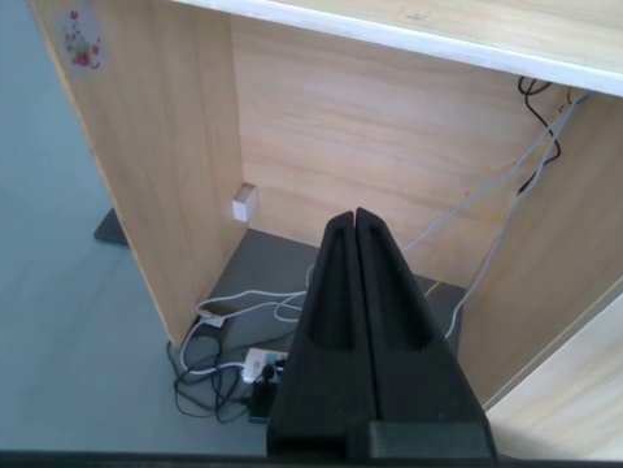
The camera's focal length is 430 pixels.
the spot at pixel (280, 336) z-depth:
117.9 centimetres.
line length the spot at pixel (227, 325) to the spot at pixel (397, 91):
74.4 centimetres.
the spot at pixel (397, 91) camera depth:
92.5 centimetres.
the spot at pixel (227, 325) depth:
119.0 centimetres.
the spot at pixel (39, 428) or the spot at pixel (240, 261) farther away:
The spot at pixel (240, 261).
the spot at pixel (390, 161) camera range:
106.3 centimetres.
the spot at pixel (280, 336) to the spot at pixel (39, 428) dist:
59.4 centimetres.
sensor-to-spot at pixel (504, 142) distance:
93.8 centimetres.
